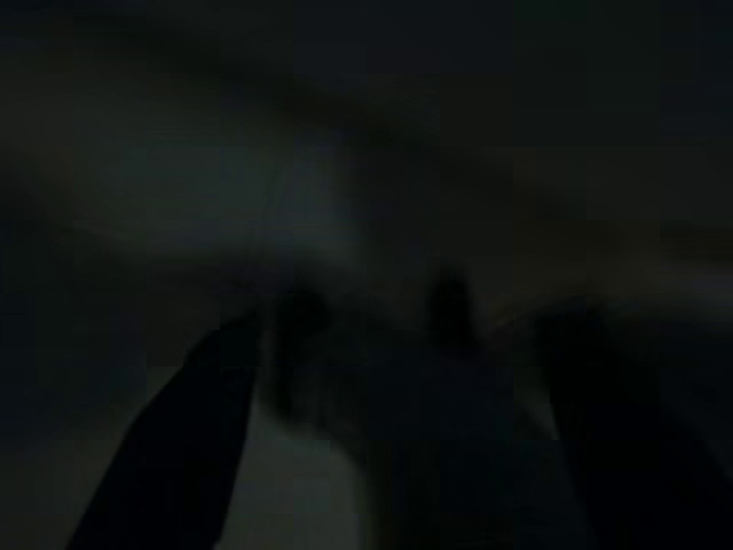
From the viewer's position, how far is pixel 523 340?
4.28 inches
